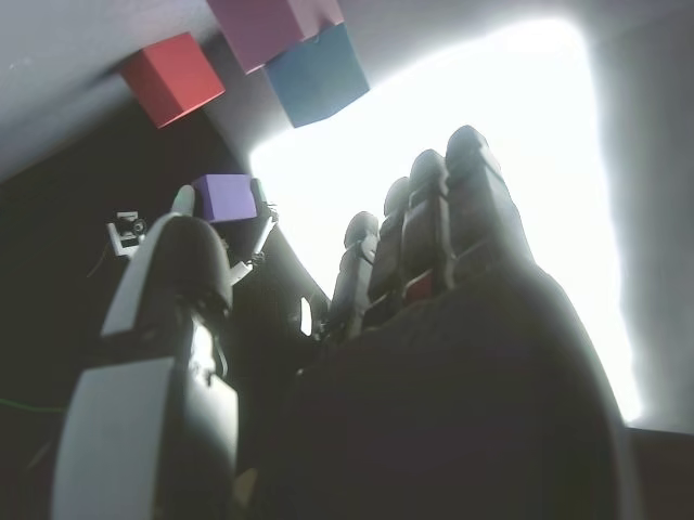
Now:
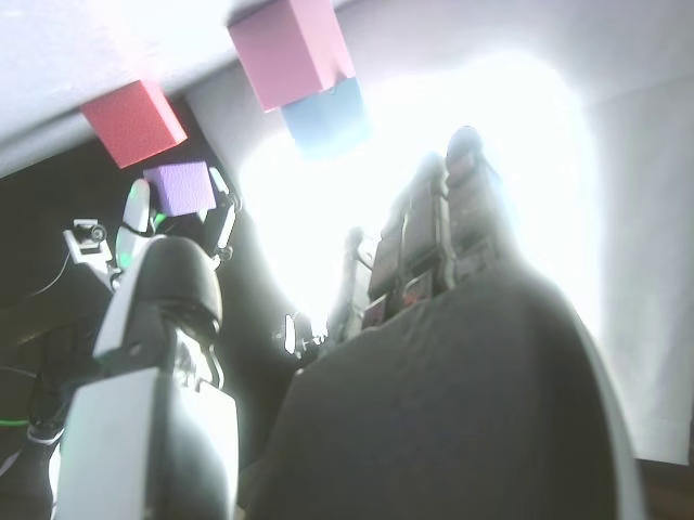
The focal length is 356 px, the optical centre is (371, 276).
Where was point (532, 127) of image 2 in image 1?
[555, 76]
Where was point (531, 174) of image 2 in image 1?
[555, 131]
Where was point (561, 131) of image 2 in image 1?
[587, 78]
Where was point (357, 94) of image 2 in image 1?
[347, 45]
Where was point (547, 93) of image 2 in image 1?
[570, 35]
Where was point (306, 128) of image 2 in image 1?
[292, 88]
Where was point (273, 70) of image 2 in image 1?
[250, 23]
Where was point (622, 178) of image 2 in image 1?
[660, 128]
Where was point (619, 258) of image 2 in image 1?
[657, 220]
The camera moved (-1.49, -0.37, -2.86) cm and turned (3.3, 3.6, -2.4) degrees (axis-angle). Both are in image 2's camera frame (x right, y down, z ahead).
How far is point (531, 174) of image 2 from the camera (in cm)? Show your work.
In image 1: (555, 131)
Lens distortion: small
Without the rotation = (555, 131) rotated by (-3.3, -3.6, 2.4) degrees = (529, 165)
Parallax in y = 165 - 174 = -9 px, too small to triangulate
Depth ≈ 46.2 cm
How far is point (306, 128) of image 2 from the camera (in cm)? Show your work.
In image 1: (292, 88)
Lens distortion: small
Without the rotation = (292, 88) rotated by (-3.3, -3.6, 2.4) degrees = (278, 107)
Parallax in x = 278 - 306 = -28 px
Pixels from centre = 278 - 371 = -93 px
Depth = (focal length × move right - pixels from centre × move ahead) / parallax = (356 × (-1.49) - (-93) × (-2.86)) / (-28) = (-530.44 - 265.98) / (-28) = -796.42 / (-28) = 28.4 cm
